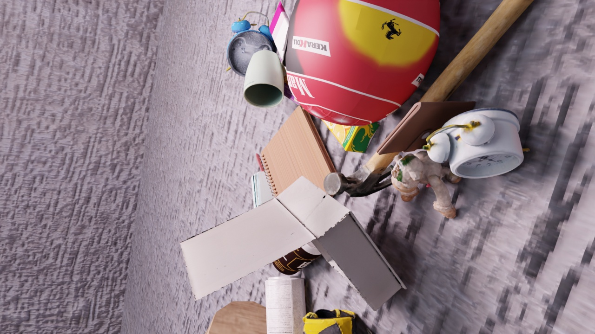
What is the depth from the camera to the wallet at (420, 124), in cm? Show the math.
Edge pixels: (377, 152), (475, 102)
True size across the view ~ 13.7 cm
Apparent size = sqrt((475 - 377)**2 + (152 - 102)**2) = 110 px
Focal length ~ 430 px
Distance = focal length * true size / apparent size = 430 * 13.7 / 110 = 53.6 cm
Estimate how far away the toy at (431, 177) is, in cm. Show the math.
Edge pixels: (395, 156), (459, 181)
True size across the view ~ 8.8 cm
Apparent size = sqrt((459 - 395)**2 + (181 - 156)**2) = 69 px
Distance = focal length * true size / apparent size = 430 * 8.8 / 69 = 54.8 cm
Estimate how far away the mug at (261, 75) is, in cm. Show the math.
Edge pixels: (264, 49), (264, 107)
True size across the view ~ 12.6 cm
Apparent size = 107 - 49 = 58 px
Distance = focal length * true size / apparent size = 430 * 12.6 / 58 = 93.4 cm
